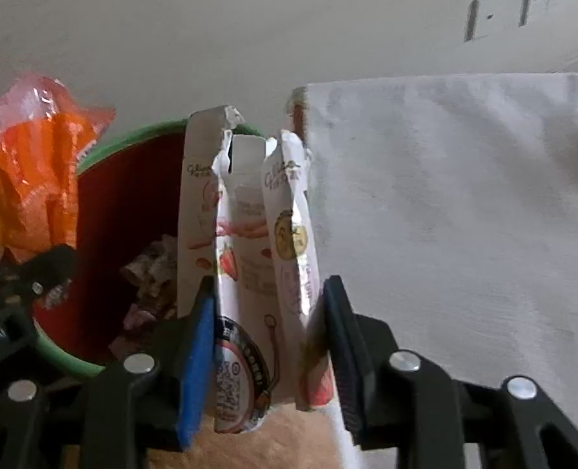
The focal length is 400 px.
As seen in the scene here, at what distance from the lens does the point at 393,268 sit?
0.883 ft

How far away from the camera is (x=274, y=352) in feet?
0.352

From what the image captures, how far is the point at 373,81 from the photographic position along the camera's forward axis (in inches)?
14.56

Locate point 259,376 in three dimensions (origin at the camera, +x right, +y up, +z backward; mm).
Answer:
(-8, -40, -105)

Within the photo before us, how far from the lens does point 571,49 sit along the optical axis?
79.2cm

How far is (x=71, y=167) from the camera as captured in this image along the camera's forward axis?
180mm

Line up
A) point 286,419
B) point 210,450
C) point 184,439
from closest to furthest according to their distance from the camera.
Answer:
point 184,439, point 210,450, point 286,419

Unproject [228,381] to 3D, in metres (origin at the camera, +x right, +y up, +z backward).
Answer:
(-0.016, -0.041, -0.103)

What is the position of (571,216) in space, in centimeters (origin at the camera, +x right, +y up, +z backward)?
(23.0, 0.8, -26.3)

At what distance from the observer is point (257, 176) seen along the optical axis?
0.125 metres

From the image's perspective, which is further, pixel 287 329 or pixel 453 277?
pixel 453 277

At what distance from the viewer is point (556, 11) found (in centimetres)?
65.2

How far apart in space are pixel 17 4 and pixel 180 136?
0.239 m

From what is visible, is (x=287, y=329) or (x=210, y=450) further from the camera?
(x=210, y=450)

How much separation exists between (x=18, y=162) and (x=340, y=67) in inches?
19.58

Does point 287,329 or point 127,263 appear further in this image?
point 127,263

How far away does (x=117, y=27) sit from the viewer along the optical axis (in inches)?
14.36

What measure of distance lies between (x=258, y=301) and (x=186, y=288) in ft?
0.092

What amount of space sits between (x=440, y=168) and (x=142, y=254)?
32.1 centimetres

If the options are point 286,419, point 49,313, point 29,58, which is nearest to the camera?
point 286,419

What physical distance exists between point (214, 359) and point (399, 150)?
268mm

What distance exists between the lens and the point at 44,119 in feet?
0.546

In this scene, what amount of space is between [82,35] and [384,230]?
0.371 metres
